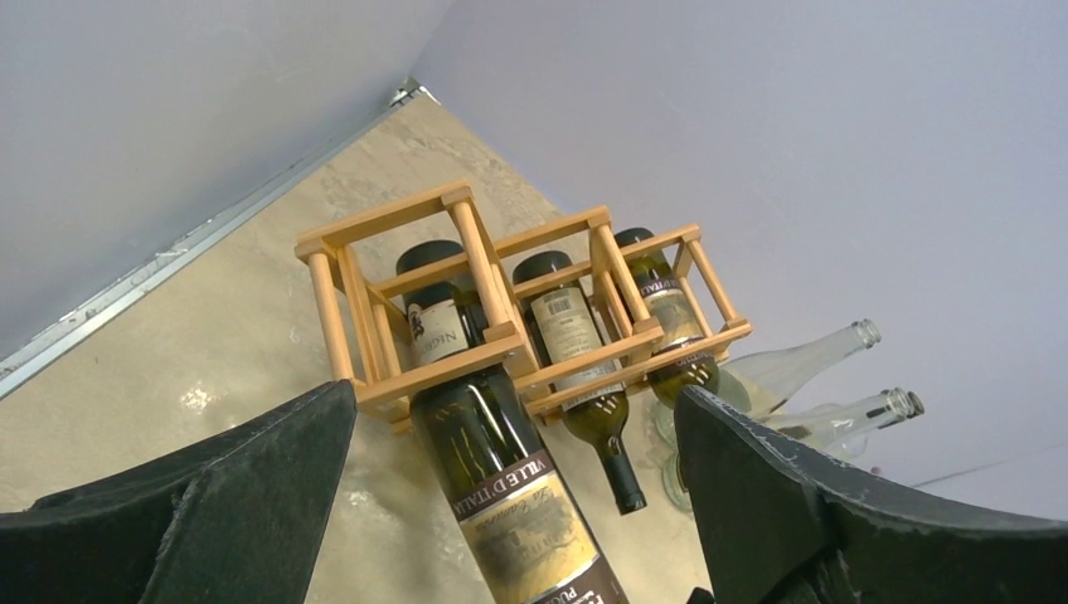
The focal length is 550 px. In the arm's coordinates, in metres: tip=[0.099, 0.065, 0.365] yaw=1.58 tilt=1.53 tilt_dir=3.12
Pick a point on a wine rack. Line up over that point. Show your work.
Wine rack: pixel (387, 386)
Spot straight below the gripper: (227, 601)
Offset right in the picture ~ 0.023 m
Offset up in the picture ~ 0.095 m
Picture right, in the arm's axes = (cos(yaw), sin(yaw)) = (cos(1.58), sin(1.58)) = (-0.009, 1.000)
Picture up, in the arm's axes = (-sin(yaw), cos(yaw)) = (-1.000, -0.009)
Move = offset right * picture right + offset up * picture up = 0.023 * (-0.009, 1.000) + 0.095 * (-1.000, -0.009) = (-0.095, 0.022) m
New position = tip + move = (0.099, 0.065) + (-0.095, 0.022) = (0.004, 0.087) m
Distance to move = sqrt((-0.095)**2 + 0.022**2) = 0.098 m
Lined up before the move (within 0.02 m)? 0.098 >= 0.02, so no
